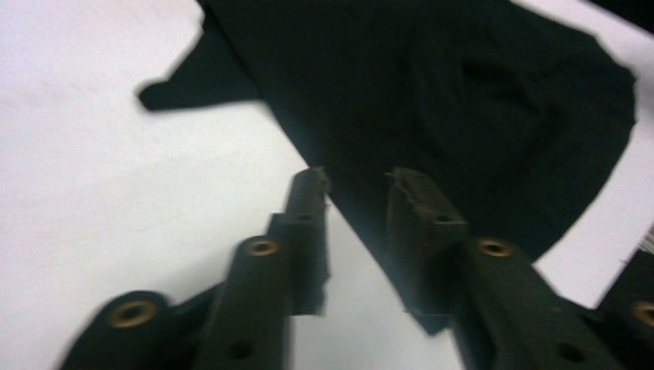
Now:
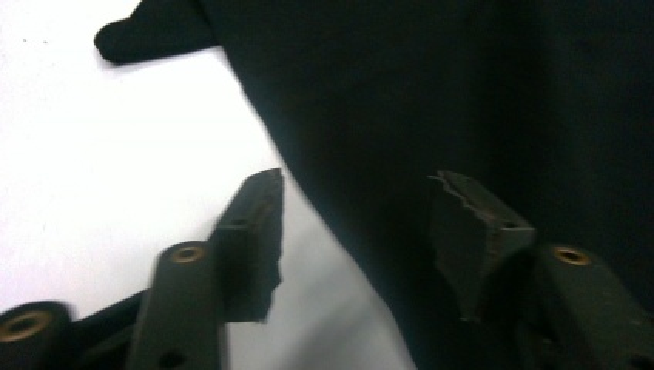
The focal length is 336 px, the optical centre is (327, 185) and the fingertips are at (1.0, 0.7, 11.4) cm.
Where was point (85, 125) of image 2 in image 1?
[129, 156]
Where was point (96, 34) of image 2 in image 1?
[136, 88]
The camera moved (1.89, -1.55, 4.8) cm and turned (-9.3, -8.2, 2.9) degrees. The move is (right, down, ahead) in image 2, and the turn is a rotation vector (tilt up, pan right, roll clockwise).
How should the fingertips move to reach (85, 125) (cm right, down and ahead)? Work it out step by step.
Match in image 1: (129, 156)
Lens distortion: small
Without the rotation = (129, 156) rotated by (9.3, 8.2, -2.9) degrees = (183, 112)
Disparity in x = 183 - 85 = 98 px
Pixels from centre = 183 - 327 = -144 px
Depth = (focal length * move right - pixels from centre * move ahead) / disparity = (336 * 1.89 - (-144) * 4.8) / 98 = (635.04 - (-691.2)) / 98 = 1326.24 / 98 = 13.5 cm
Right of the camera = (x - centre x) * depth / focal length = (85 - 327) * 13.5 / 336 = -9.7 cm
Down from the camera = (y - centre y) * depth / focal length = (125 - 185) * 13.5 / 336 = -2.4 cm
From the fingertips = (right, down, depth) - fingertips = (-9.7, -2.4, 13.5) - (1.0, 0.7, 11.4) = (-10.7, -3.1, 2.1) cm
Between the fingers? no
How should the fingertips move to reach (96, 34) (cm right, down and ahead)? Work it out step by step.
Match in image 1: (136, 88)
Lens distortion: small
Without the rotation = (136, 88) rotated by (9.3, 8.2, -2.9) degrees = (181, 43)
Disparity in x = 181 - 96 = 85 px
Pixels from centre = 181 - 327 = -146 px
Depth = (focal length * move right - pixels from centre * move ahead) / disparity = (336 * 1.89 - (-146) * 4.8) / 85 = (635.04 - (-700.8)) / 85 = 1335.84 / 85 = 15.7 cm
Right of the camera: about -10.9 cm
Down from the camera: about -7.2 cm
From the fingertips = (right, down, depth) - fingertips = (-10.9, -7.2, 15.7) - (1.0, 0.7, 11.4) = (-11.9, -7.9, 4.3) cm
Between the fingers? no
